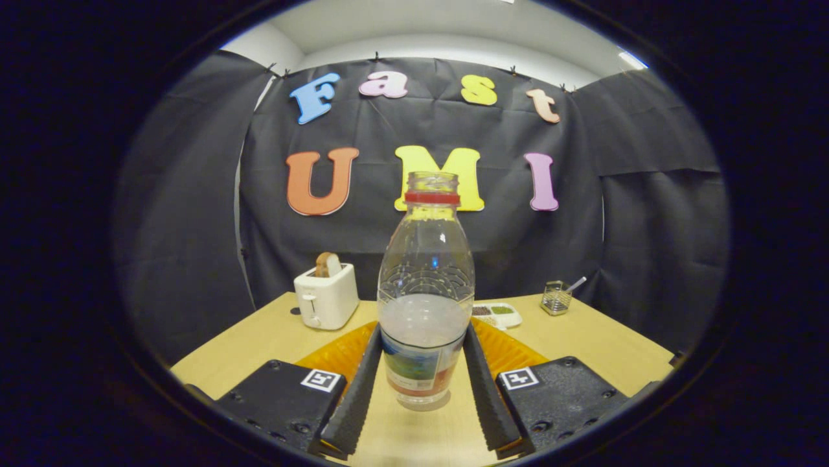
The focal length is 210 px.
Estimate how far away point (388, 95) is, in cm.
77.6
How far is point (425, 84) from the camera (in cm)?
78.7
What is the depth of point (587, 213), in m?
0.887
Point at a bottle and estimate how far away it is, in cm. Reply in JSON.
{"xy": [427, 268], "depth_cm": 10.5}
